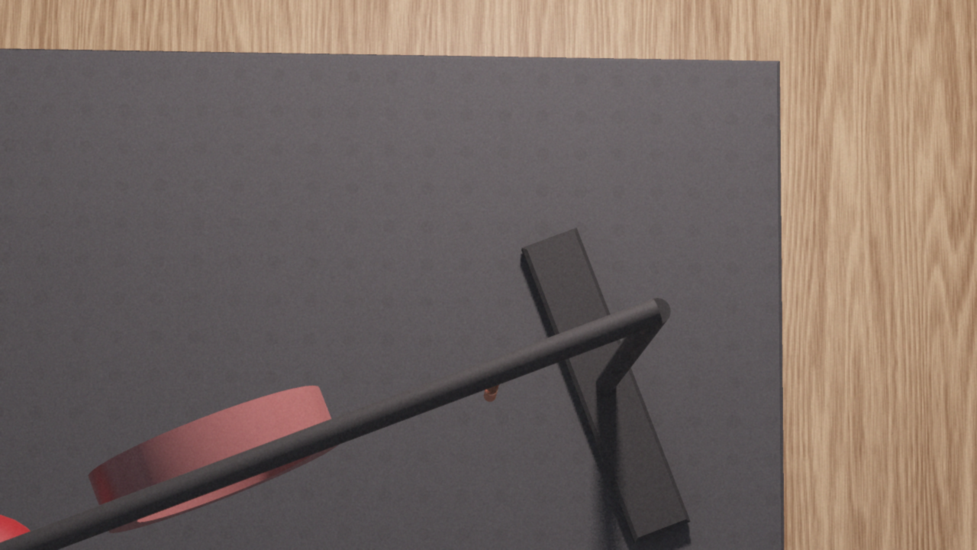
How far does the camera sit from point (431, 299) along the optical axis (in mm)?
1161

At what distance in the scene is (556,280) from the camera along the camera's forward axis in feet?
3.780

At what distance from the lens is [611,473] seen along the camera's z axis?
1.139 meters

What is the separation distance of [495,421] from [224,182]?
7.34 inches

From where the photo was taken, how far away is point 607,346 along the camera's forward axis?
3.766 feet

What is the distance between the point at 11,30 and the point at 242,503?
778 mm

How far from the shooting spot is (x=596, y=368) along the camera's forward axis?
1.146 meters

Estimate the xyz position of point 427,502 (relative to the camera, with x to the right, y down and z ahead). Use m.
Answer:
(-0.031, 0.115, 1.146)

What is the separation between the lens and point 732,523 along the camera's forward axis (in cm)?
114.8

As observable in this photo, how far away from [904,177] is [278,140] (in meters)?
0.773

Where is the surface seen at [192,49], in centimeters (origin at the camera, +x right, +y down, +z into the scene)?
(-23.7, -18.0, 181.0)

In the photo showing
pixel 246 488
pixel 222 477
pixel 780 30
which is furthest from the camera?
pixel 780 30

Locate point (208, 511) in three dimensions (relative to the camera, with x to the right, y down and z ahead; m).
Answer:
(-0.141, 0.119, 1.143)

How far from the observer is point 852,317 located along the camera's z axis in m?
1.789

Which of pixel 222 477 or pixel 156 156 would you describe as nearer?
pixel 222 477

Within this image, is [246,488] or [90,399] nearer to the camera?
[246,488]

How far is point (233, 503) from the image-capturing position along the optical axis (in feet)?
3.751

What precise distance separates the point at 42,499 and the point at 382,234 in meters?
0.219

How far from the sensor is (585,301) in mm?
1151

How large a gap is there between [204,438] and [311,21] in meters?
0.978

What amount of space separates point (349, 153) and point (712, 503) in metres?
0.259

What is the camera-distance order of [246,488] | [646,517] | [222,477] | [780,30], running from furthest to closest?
[780,30]
[646,517]
[246,488]
[222,477]
